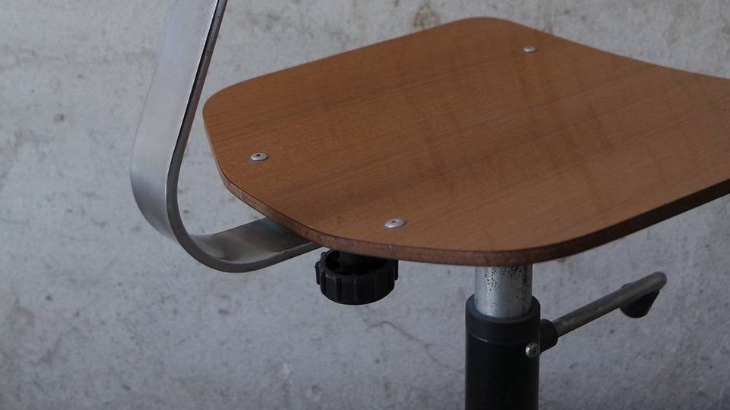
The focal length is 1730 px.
dist the wooden seat at [510, 144] to the height adjustment lever at [604, 305]: 152 mm.
distance from camera to the spot at [335, 225]: 879 mm.
distance from the spot at [188, 35] to the spot at [335, 225]: 126 mm.
the height adjustment lever at [604, 305] z-depth: 1071 mm.
the wooden seat at [510, 144] distance from viewpoint: 986 mm.
lens-to-spot at [163, 144] distance: 898 mm.
